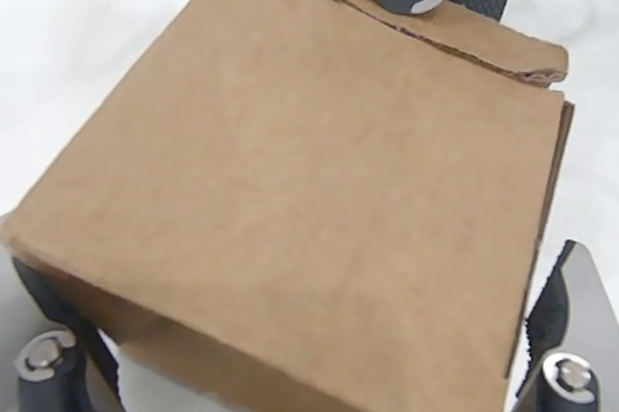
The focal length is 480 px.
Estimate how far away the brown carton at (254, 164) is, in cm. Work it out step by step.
Actual span ≈ 8.7 cm
Edge pixels: (106, 100), (528, 283)
Span in pixels = √((528 − 106)² + (283 − 100)²) = 460 px
Depth = focal length × actual span / span in pixels = 480 × 8.7 / 460 = 9.1 cm
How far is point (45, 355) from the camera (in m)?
0.08
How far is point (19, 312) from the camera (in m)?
0.08
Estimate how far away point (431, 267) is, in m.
0.09
